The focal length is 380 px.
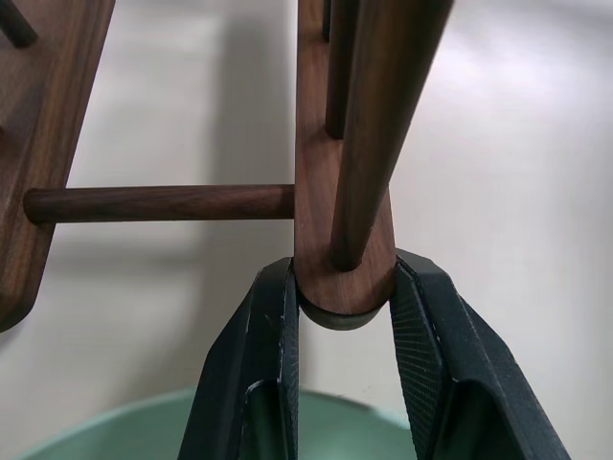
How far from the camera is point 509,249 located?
5.45 inches

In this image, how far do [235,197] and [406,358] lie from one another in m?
0.057

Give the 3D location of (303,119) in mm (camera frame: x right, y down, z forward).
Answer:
(-1, -32, 106)

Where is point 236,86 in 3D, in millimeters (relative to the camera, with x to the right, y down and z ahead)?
(-31, -64, 165)

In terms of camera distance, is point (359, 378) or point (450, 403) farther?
point (359, 378)

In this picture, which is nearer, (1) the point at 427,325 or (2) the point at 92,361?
(1) the point at 427,325

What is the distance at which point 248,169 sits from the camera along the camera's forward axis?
0.145 meters

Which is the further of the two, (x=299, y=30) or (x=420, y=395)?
(x=299, y=30)

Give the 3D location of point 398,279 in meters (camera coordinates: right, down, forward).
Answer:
(0.020, 0.011, 0.084)

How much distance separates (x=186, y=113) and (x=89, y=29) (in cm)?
4.2

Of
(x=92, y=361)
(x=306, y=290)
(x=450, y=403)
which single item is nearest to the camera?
(x=450, y=403)

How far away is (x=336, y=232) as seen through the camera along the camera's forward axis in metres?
0.076

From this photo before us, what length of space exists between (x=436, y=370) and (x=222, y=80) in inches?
5.87

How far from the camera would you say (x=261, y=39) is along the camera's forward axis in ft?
0.600

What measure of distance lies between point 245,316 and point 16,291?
76 mm

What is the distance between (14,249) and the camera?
98 mm

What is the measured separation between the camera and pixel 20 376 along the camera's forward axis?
3.98 inches

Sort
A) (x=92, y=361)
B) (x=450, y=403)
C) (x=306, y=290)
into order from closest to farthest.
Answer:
(x=450, y=403) < (x=306, y=290) < (x=92, y=361)

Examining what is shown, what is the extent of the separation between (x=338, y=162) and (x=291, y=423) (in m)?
0.063

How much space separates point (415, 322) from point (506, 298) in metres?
0.074

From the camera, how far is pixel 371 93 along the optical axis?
47 mm

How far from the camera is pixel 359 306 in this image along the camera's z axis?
82 mm

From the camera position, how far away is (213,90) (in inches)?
6.39
